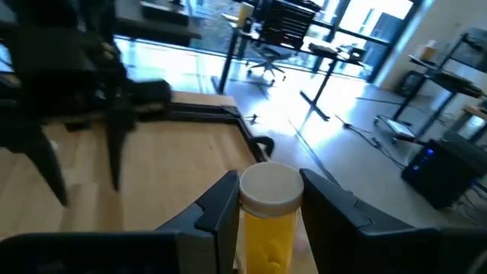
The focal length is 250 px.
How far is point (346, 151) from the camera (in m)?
2.653
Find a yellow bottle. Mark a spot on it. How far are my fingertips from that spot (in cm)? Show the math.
Where the fingertips would meet: at (272, 178), depth ≈ 10.9 cm
Yellow bottle: at (271, 182), depth ≈ 9.9 cm
Forward = object depth - fingertip depth = 9.9 - 10.9 = -1.0 cm
Right of the fingertips ≈ -0.1 cm
Down from the fingertips ≈ 0.0 cm
Straight-line distance = sqrt(forward^2 + right^2 + down^2) = sqrt((-1.0)^2 + (-0.1)^2 + 0.0^2) = 1.0 cm
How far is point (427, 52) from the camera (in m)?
2.887
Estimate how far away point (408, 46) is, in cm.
444.1
